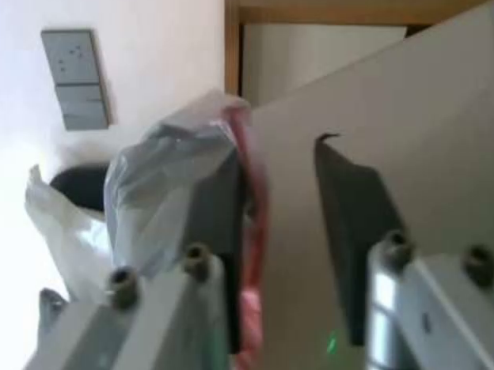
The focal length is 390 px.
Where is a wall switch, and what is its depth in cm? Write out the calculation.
Location: (70, 52)
Endpoints: (48, 60), (94, 53)
Size in pixels = √((94 - 48)² + (60 - 53)²) = 47 px
Real size ≈ 8.6 cm
Distance = focal length × real size / size in pixels = 390 × 8.6 / 47 = 71.4 cm
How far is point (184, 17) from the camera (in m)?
0.702
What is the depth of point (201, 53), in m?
0.743
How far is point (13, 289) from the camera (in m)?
1.079
